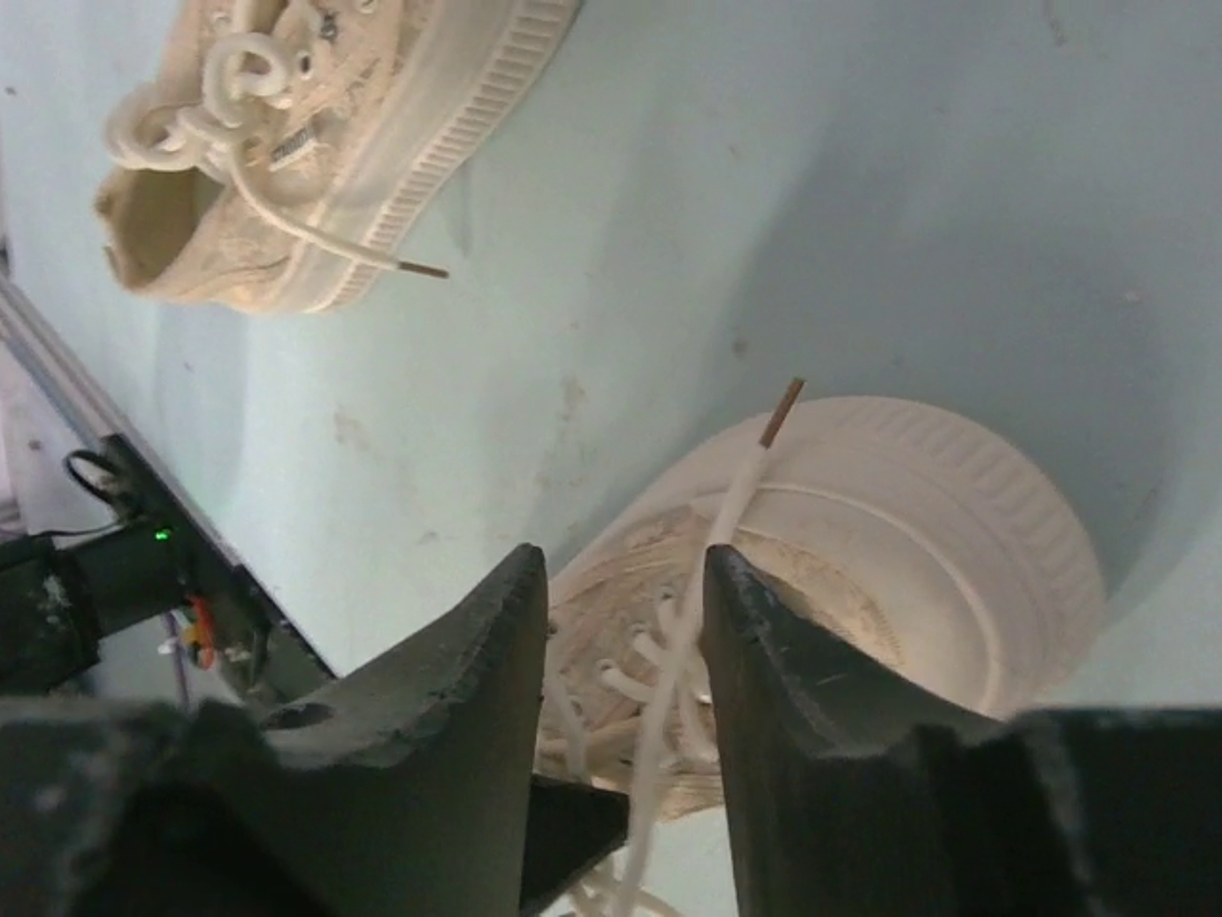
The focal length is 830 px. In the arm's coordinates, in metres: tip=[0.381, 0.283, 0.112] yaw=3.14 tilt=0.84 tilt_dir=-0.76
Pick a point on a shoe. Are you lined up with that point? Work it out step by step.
Shoe: pixel (323, 104)
Spot straight below the gripper: (785, 467)
Error right in the picture: about -0.148 m
Error up in the picture: about 0.086 m
Picture right, in the arm's axes = (cos(yaw), sin(yaw)) = (cos(3.14), sin(3.14)) = (-1.000, 0.002)
Picture up, in the arm's axes = (-sin(yaw), cos(yaw)) = (-0.002, -1.000)
Move = error right * picture right + error up * picture up = -0.148 * (-1.000, 0.002) + 0.086 * (-0.002, -1.000) = (0.148, -0.086) m
Target = tip + move = (0.381, 0.283) + (0.148, -0.086) = (0.529, 0.197) m
Distance to move = sqrt(0.148^2 + (-0.086)^2) = 0.171 m
Lined up (within 0.02 m)? 0.171 >= 0.02, so no
